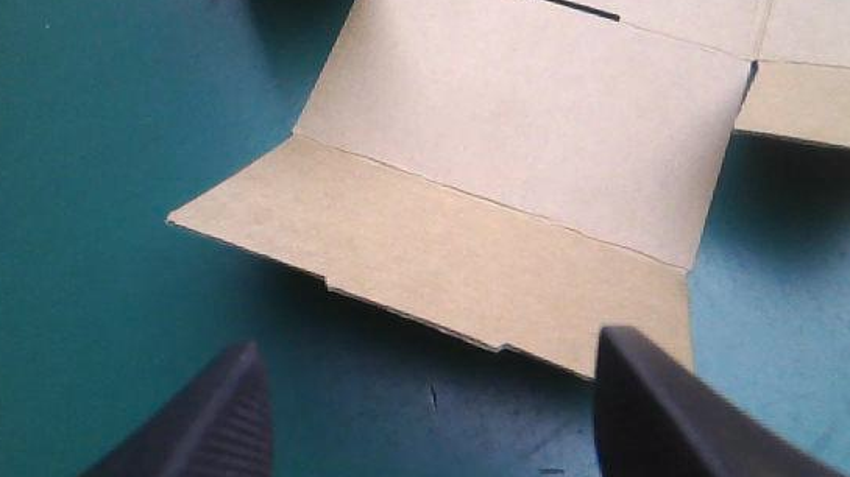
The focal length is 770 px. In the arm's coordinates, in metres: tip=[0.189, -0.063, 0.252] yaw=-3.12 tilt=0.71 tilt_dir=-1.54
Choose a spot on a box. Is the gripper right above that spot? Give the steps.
Box: pixel (496, 169)
Going straight down, the gripper lands at: (429, 439)
Error right in the picture ≈ 0.031 m
Error up in the picture ≈ 0.110 m
Picture right, in the arm's axes = (cos(yaw), sin(yaw)) = (cos(-3.12), sin(-3.12)) = (-1.000, -0.022)
Picture up, in the arm's axes = (-sin(yaw), cos(yaw)) = (0.022, -1.000)
Move = error right * picture right + error up * picture up = 0.031 * (-1.000, -0.022) + 0.110 * (0.022, -1.000) = (-0.029, -0.111) m
Target = tip + move = (0.189, -0.063) + (-0.029, -0.111) = (0.160, -0.174) m
Distance to move = sqrt((-0.029)^2 + (-0.111)^2) = 0.115 m
Lined up (within 0.02 m)? 0.115 >= 0.02, so no
